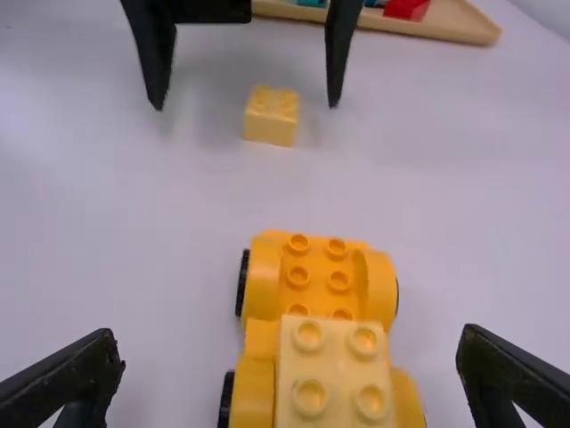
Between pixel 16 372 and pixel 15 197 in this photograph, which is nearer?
pixel 16 372

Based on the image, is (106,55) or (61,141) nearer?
(61,141)

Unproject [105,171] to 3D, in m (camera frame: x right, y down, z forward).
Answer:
(-0.098, -0.025, 0.188)

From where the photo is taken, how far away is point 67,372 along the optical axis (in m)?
0.074

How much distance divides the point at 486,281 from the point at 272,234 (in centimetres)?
11.4

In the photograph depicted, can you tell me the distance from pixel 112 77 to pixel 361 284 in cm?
23.1

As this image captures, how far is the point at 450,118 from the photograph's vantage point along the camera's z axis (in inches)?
11.17

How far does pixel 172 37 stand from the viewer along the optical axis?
21.2 centimetres

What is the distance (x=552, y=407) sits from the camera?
62mm

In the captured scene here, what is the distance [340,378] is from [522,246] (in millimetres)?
160

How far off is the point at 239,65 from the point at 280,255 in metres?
0.216

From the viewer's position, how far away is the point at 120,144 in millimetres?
204

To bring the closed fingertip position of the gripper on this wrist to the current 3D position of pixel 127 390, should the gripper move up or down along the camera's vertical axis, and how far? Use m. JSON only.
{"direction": "down", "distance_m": 0.025}

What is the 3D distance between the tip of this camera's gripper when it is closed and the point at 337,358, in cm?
1.5

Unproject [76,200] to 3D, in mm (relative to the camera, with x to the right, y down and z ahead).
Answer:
(-105, -9, 173)

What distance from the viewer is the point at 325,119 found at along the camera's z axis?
0.255 meters

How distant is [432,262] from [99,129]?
0.677 ft

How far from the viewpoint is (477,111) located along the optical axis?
0.298 metres

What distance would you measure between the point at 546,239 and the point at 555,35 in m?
0.445

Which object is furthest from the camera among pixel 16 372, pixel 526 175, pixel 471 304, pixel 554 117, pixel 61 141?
pixel 554 117

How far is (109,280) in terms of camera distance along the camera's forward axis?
147 millimetres

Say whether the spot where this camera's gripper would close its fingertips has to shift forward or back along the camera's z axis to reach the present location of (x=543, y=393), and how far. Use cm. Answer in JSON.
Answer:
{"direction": "back", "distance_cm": 3.1}

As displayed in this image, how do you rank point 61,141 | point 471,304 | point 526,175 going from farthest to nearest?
point 526,175, point 61,141, point 471,304

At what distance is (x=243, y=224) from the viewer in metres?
0.178

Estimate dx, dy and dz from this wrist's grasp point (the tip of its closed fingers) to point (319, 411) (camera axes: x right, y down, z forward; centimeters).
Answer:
(0.8, 1.4, -0.8)

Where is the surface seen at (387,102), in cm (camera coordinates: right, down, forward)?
(8.3, -9.4, 28.4)

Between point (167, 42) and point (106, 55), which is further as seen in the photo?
point (106, 55)
